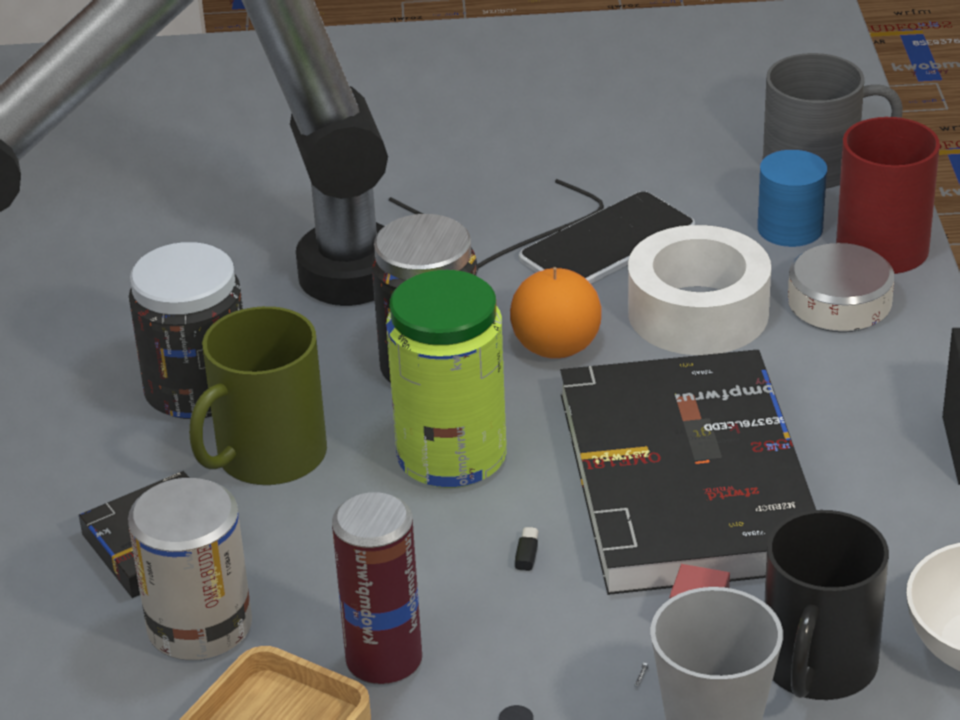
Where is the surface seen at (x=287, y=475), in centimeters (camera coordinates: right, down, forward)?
(-14.5, 8.7, 174.0)

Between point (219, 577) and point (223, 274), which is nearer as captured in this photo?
point (219, 577)

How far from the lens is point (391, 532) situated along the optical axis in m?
1.492

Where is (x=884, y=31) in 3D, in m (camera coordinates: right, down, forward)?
(0.720, -0.584, 4.097)

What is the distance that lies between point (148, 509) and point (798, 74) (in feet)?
2.623

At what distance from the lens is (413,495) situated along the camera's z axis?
1.727 meters

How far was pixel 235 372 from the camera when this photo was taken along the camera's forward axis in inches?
66.16

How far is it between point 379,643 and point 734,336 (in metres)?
0.459

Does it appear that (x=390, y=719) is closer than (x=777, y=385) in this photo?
Yes

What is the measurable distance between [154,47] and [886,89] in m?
0.732

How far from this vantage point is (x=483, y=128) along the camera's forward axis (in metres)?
2.140

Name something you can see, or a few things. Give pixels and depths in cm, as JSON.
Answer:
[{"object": "mug", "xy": [817, 106], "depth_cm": 198.6}, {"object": "can", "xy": [191, 568], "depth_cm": 153.9}]

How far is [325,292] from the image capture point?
191.5 centimetres

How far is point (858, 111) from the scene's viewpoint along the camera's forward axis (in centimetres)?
201.2

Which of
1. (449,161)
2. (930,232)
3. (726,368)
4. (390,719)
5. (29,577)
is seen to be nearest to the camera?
(390,719)

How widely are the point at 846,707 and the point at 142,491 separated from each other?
541 millimetres

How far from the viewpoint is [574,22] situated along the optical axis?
90.30 inches

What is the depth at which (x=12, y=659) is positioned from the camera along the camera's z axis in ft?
5.258
